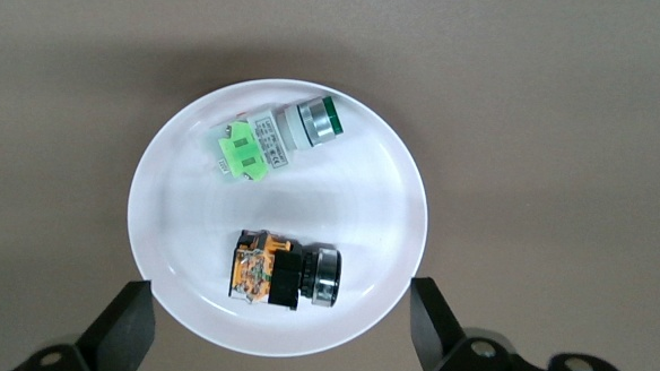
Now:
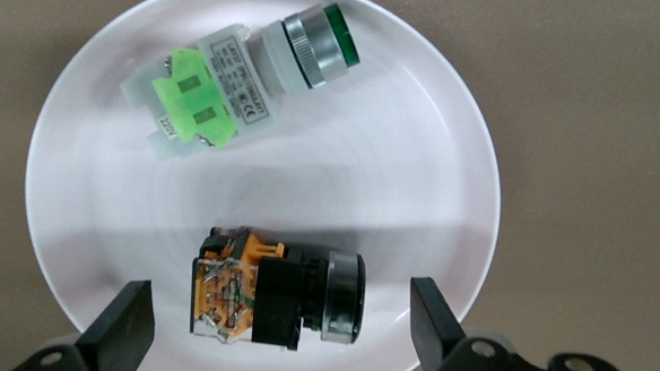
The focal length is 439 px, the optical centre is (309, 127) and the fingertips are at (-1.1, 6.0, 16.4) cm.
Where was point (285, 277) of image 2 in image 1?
[291, 263]
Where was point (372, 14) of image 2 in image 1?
[352, 103]
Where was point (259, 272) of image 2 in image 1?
[275, 258]
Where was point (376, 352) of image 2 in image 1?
[348, 315]
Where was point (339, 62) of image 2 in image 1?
[330, 133]
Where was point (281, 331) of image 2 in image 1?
[287, 297]
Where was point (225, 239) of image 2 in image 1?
[252, 237]
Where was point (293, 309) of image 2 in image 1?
[295, 283]
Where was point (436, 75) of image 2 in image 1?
[391, 142]
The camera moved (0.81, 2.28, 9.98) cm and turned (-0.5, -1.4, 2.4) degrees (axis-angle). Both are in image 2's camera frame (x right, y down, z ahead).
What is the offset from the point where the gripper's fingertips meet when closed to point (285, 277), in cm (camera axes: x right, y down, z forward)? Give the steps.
In image 1: (291, 263)
Lens distortion: small
With the camera's turn undone = (291, 263) rotated by (0.5, 1.4, -2.4) degrees = (307, 259)
Shift in x = 307 - 285 = 22 px
Pixels from centre = 307 - 309 = -2 px
Depth = (focal length · move right - pixels from centre · move ahead) / shift = (439 · 0.81 - (-2) · 9.98) / 22 = (355.59 - (-19.96)) / 22 = 375.55 / 22 = 17.1 cm
Right of the camera = (x - centre x) · depth / focal length = (285 - 309) · 17.1 / 439 = -0.9 cm
Down from the camera = (y - centre y) · depth / focal length = (277 - 127) · 17.1 / 439 = 5.8 cm
Offset = (right, down, depth) - fingertips = (-0.9, 5.8, 17.1) - (-1.1, 6.0, 16.4) = (0.2, -0.2, 0.7) cm
Is that point where the fingertips would close? maybe
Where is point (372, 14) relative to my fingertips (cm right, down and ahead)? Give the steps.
In image 1: (352, 103)
Lens distortion: small
With the camera's turn undone = (352, 103) rotated by (0.5, 1.4, -2.4) degrees = (362, 97)
Shift in y = 97 - 14 = 83 px
Pixels from centre = 97 - 127 = -30 px
Depth = (focal length · move down - pixels from centre · move ahead) / shift = (439 · 2.28 - (-30) · 9.98) / 83 = (1000.92 - (-299.4)) / 83 = 1300.32 / 83 = 15.7 cm
Right of the camera = (x - centre x) · depth / focal length = (372 - 309) · 15.7 / 439 = 2.3 cm
Down from the camera = (y - centre y) · depth / focal length = (14 - 127) · 15.7 / 439 = -4.0 cm
Offset = (right, down, depth) - fingertips = (2.3, -4.0, 15.7) - (-1.1, 6.0, 16.4) = (3.4, -10.0, -0.7) cm
Is that point where the fingertips would close? no
